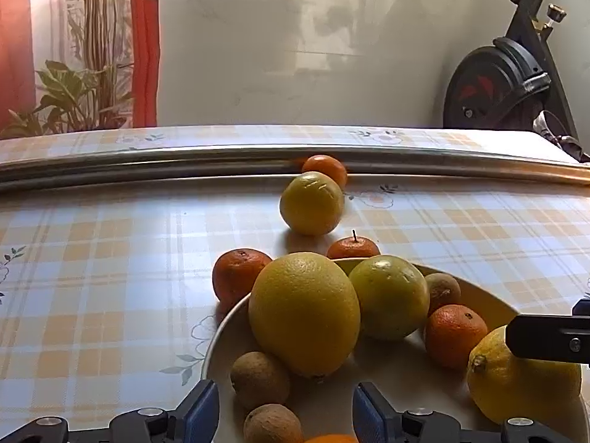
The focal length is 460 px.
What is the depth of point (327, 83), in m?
1.463
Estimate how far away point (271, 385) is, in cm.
20.3
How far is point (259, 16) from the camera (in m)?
1.260
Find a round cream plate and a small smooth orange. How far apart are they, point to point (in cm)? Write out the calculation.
Round cream plate: pixel (400, 367), depth ≈ 24.4 cm
Small smooth orange: pixel (238, 267), depth ≈ 25.7 cm
Difference in the image plane ≈ 10.4 cm
Depth difference = 25.7 - 24.4 = 1.3 cm
Straight-line distance = sqrt(difference in the image plane^2 + depth difference^2) = sqrt(10.4^2 + 1.3^2) = 10.5 cm
